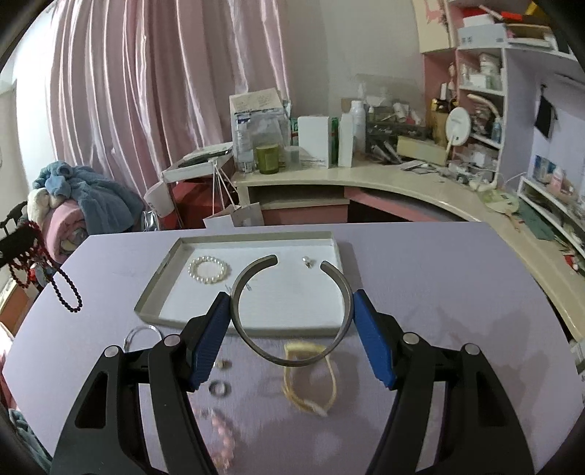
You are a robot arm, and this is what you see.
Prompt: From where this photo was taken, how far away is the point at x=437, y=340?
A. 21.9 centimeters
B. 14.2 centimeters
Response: A

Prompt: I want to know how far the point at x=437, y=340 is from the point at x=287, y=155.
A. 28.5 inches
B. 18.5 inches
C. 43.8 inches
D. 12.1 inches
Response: A

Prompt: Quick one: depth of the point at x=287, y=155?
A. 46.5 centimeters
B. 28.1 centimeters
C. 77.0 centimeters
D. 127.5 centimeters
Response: C

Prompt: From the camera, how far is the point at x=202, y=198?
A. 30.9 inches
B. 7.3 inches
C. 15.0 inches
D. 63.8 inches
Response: A

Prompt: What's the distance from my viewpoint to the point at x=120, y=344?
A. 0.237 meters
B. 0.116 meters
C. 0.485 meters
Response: A

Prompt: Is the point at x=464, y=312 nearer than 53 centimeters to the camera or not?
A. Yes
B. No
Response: A

